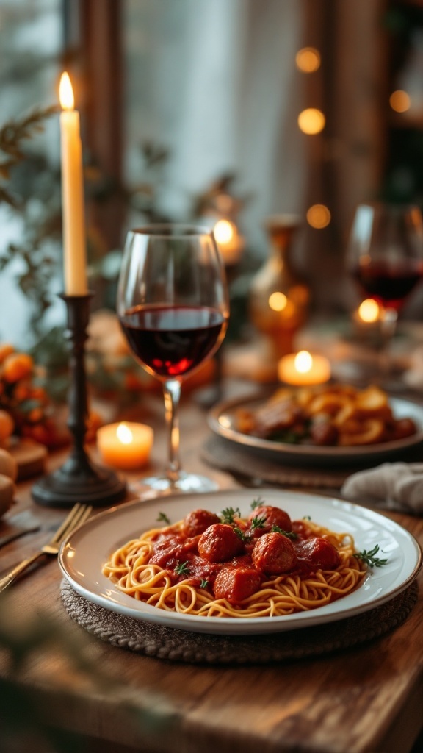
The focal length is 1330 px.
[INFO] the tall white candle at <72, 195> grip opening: 19 mm
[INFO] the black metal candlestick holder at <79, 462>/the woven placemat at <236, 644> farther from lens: the black metal candlestick holder
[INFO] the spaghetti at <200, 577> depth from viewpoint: 948 mm
